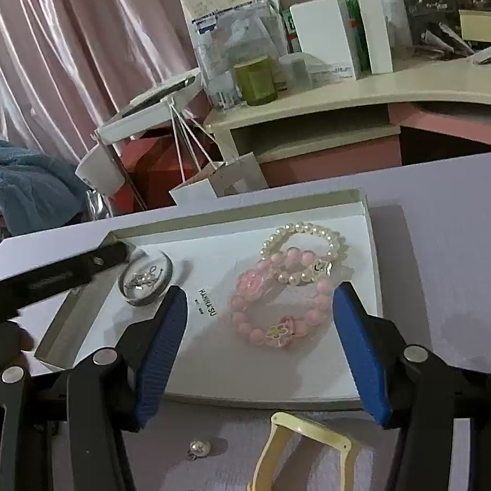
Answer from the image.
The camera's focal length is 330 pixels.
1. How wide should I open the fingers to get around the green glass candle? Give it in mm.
~77 mm
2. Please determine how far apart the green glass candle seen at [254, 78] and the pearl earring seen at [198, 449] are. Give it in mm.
~646 mm
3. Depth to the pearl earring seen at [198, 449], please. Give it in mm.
~163 mm
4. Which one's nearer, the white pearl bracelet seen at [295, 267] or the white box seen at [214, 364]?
the white box
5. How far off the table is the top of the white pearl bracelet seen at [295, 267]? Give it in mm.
~19 mm
